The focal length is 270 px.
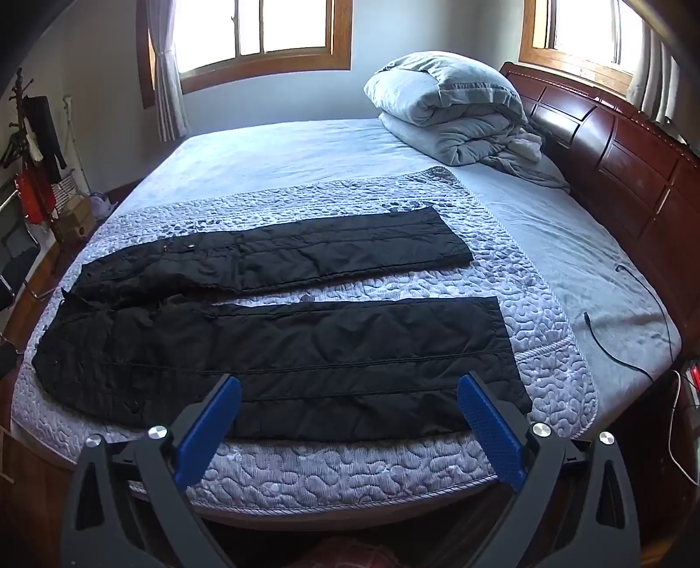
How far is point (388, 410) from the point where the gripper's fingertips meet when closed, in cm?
22.3

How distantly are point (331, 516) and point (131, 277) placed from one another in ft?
1.92

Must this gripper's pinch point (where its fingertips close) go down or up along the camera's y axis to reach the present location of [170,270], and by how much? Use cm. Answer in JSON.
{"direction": "up", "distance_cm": 8.9}

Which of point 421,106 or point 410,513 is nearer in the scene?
point 410,513

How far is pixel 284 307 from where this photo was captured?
1.369 feet

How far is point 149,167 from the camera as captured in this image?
1.81 metres

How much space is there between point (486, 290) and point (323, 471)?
0.41m

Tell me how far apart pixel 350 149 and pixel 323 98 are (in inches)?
49.15

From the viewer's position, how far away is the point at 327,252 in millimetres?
509

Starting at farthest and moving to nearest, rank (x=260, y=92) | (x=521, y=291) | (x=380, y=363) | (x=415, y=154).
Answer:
(x=260, y=92) > (x=415, y=154) > (x=521, y=291) > (x=380, y=363)

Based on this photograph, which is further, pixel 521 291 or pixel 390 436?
pixel 521 291

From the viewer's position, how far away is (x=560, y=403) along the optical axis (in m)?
0.31

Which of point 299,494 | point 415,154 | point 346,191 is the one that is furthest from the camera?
point 415,154

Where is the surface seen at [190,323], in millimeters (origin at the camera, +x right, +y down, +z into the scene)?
(-260, 43, 382)

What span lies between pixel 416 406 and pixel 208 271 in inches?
16.73

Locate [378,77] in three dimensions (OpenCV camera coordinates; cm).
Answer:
(16.8, -127.1, 115.4)

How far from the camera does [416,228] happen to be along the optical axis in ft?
1.89

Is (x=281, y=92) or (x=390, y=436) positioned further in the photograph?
(x=281, y=92)

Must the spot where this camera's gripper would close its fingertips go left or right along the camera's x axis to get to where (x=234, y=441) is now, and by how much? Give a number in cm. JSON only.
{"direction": "left", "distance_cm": 15.1}

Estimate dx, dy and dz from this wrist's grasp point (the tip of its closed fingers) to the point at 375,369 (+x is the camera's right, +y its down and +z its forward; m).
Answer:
(0.034, 0.063, 0.226)

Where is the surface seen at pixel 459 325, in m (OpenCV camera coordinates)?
(0.174, 0.045, 0.400)

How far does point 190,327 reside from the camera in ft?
1.24

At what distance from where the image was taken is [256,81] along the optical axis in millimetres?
1539

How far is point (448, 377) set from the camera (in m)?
0.34

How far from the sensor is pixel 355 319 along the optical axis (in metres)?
0.40

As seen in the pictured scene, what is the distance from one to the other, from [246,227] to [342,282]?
0.33 m

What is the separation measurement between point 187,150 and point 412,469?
1.68 meters
